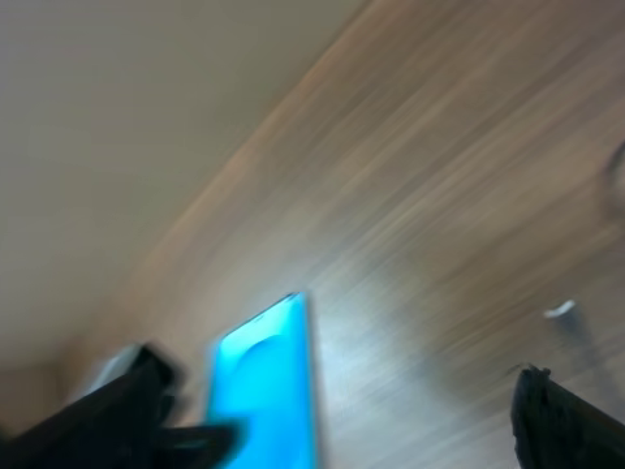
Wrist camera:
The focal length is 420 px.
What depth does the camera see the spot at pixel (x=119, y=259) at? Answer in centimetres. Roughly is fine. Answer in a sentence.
The scene depth at the spot at pixel (x=119, y=259) is 73cm.

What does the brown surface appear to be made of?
The brown surface appears to be made of wood or a wood-effect material.

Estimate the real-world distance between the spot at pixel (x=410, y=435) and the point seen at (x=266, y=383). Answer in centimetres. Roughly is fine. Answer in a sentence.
A straight line from the spot at pixel (x=410, y=435) to the point seen at (x=266, y=383) would be 30cm long.

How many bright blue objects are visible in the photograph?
One bright blue object is visible.

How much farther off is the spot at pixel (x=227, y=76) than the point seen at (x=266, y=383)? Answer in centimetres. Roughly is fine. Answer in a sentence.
How much farther the spot at pixel (x=227, y=76) is than the point seen at (x=266, y=383) from the camera: 31cm.

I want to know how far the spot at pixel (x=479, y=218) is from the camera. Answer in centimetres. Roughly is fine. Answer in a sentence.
The spot at pixel (x=479, y=218) sits 42cm from the camera.

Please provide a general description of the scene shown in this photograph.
The photograph shows a brown surface with a wood-grain pattern, bordered by a plain greyish-beige area at the upper left. A bright blue object lies near the bottom, and dark, blurred shapes appear in the two lower corners. Much of the image is out of focus.

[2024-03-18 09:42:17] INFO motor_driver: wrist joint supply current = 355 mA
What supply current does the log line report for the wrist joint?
The log line reports a wrist joint supply current of 355 mA.

